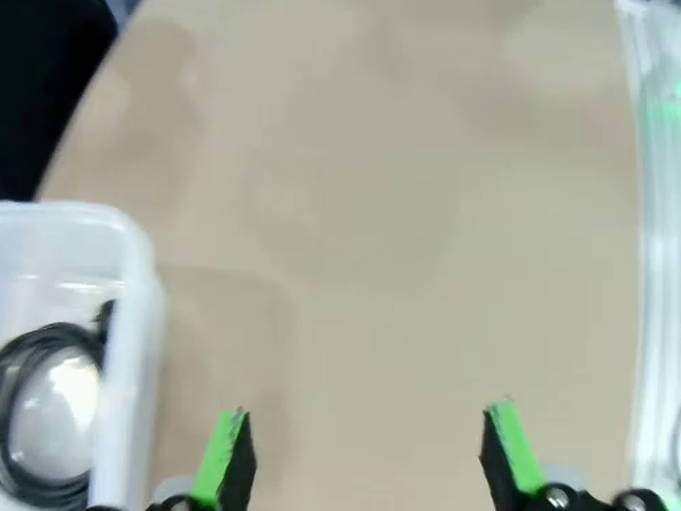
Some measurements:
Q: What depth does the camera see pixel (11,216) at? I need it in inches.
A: ~12.7in
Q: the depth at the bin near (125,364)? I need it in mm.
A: ~287mm
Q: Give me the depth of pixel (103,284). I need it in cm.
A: ~40.5cm
